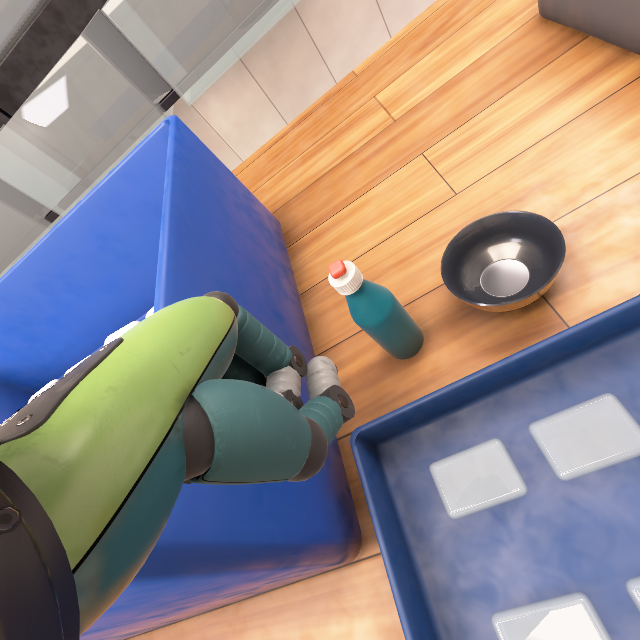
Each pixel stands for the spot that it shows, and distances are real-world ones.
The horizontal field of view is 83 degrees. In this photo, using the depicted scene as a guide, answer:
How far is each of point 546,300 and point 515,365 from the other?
110 mm

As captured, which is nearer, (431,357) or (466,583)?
(466,583)

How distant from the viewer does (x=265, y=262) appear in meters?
0.558

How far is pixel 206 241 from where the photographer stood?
16.92 inches

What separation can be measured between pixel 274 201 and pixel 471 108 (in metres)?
0.419

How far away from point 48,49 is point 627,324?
6.125 ft

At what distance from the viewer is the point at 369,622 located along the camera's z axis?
35.5 cm

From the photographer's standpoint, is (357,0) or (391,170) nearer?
(391,170)

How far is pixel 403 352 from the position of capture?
0.438m

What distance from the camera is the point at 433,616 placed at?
0.322 metres

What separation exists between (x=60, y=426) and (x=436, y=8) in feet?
3.467

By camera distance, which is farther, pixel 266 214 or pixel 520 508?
pixel 266 214

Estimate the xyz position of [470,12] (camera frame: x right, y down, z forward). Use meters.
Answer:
(0.300, -0.613, 0.717)

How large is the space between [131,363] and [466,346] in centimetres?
40.0

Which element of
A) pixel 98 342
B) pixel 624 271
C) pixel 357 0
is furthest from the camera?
pixel 357 0

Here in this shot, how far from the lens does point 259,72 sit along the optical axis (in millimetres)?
1630

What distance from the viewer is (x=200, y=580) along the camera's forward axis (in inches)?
9.35

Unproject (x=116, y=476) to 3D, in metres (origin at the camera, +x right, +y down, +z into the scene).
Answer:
(-0.039, 0.030, 0.069)

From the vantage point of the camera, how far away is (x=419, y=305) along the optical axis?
0.483 metres

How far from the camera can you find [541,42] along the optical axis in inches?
22.63

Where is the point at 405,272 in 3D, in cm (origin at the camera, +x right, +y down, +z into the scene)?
(12.4, -6.9, 52.0)

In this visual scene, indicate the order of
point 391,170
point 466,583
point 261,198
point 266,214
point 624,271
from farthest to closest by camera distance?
point 261,198, point 266,214, point 391,170, point 624,271, point 466,583
